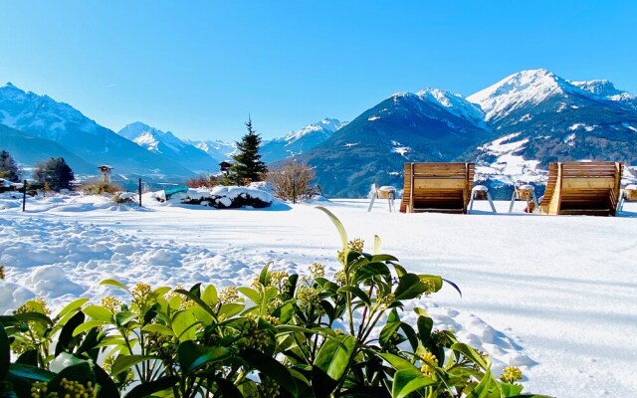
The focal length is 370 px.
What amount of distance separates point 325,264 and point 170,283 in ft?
3.47

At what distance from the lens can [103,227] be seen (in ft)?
13.7

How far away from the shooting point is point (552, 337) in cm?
149

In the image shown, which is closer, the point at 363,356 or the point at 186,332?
the point at 186,332

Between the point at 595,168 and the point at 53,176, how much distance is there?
32.2 m

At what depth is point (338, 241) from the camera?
3561 millimetres

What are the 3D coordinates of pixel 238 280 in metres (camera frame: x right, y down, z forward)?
(-0.48, 0.48, 2.18)

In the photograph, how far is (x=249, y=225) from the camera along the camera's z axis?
479 cm

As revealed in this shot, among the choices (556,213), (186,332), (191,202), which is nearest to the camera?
(186,332)

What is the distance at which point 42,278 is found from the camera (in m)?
1.91

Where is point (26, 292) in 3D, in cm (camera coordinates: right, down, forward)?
(-134, 43, 167)

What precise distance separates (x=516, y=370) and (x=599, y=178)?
7.59 metres

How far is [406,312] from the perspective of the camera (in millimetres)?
1731

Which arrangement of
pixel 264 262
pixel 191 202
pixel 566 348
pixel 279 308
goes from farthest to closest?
pixel 191 202 → pixel 264 262 → pixel 566 348 → pixel 279 308

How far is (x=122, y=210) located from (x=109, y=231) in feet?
14.6

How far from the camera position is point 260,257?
2.78 metres

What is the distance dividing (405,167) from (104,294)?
226 inches

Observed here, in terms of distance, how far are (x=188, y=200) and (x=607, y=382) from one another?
363 inches

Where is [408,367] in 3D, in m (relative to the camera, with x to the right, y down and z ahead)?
(0.10, 0.18, 0.39)

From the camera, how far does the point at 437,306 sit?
185 centimetres

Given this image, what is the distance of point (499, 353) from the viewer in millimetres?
1382

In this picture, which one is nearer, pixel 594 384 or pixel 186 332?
pixel 186 332

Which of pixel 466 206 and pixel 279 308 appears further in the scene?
pixel 466 206
